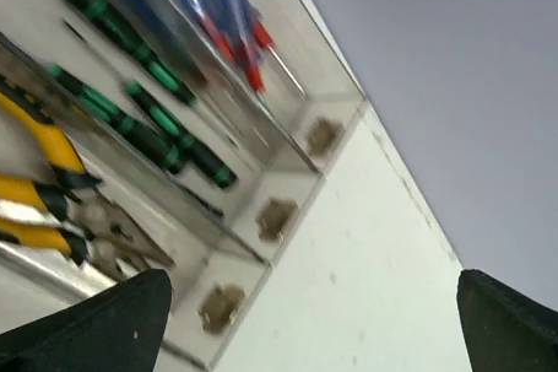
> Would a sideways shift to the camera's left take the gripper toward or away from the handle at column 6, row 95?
toward
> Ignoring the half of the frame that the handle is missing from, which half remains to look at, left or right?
left
